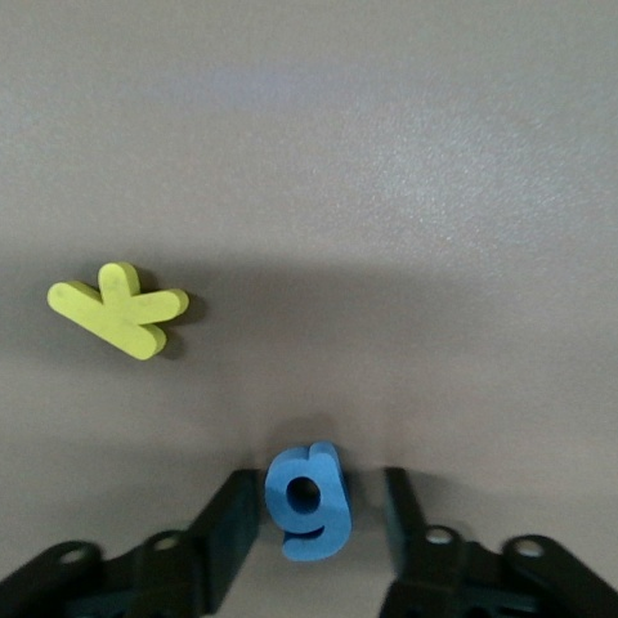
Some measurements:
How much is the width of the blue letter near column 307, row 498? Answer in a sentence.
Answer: From the image, the width of the blue letter near column 307, row 498 is estimated at 2.3 centimetres.
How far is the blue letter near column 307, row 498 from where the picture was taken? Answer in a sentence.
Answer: Looking through the camera, the blue letter near column 307, row 498 is about 15.1 centimetres away.
